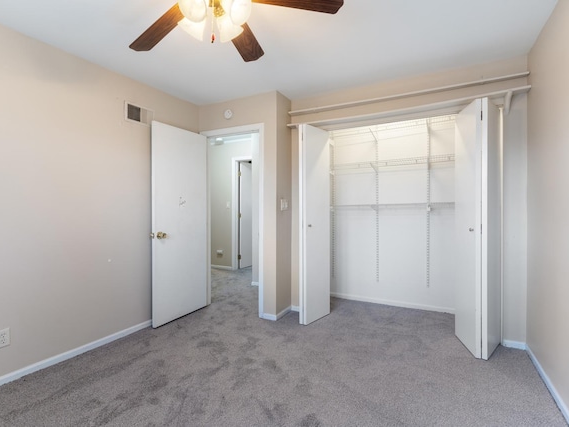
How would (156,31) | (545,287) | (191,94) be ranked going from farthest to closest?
(191,94) → (545,287) → (156,31)

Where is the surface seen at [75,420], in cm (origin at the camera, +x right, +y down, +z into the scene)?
(-119, 117, 169)

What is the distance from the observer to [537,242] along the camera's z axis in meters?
2.33

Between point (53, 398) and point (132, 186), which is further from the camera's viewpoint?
point (132, 186)

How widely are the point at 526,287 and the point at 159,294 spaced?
3335 mm

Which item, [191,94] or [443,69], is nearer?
[443,69]

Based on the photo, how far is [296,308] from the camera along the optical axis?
3.58 meters

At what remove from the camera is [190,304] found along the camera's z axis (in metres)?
3.42

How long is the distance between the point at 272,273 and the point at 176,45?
230 centimetres

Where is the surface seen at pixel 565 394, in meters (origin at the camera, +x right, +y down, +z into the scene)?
(1.62, 1.04, 1.81)

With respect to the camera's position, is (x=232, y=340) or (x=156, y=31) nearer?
(x=156, y=31)

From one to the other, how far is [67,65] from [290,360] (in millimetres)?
2943

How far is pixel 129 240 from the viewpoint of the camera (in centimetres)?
288

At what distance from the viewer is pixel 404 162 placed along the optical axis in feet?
12.1

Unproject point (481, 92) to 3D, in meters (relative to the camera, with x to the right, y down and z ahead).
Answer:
(1.73, -1.07, 2.74)

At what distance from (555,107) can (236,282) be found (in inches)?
169

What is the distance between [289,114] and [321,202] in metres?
1.10

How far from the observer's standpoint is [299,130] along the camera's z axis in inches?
122

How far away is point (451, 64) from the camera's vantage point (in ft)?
8.96

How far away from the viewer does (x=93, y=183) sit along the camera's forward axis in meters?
2.56

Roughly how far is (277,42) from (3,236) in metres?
2.39

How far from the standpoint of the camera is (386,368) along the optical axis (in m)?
2.29

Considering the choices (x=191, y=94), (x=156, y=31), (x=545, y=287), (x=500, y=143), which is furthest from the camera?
(x=191, y=94)
